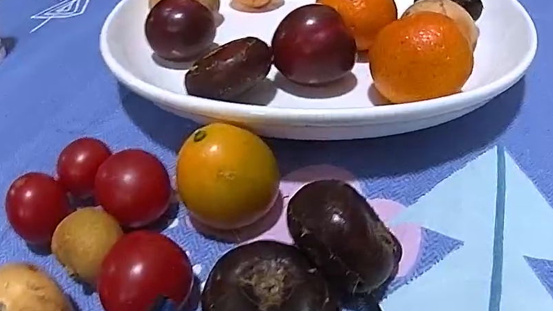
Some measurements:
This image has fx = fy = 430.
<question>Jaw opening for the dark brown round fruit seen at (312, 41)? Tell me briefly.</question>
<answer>roughly 3.7 centimeters</answer>
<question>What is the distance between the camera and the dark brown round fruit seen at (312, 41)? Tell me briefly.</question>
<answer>Approximately 18.0 centimeters.</answer>
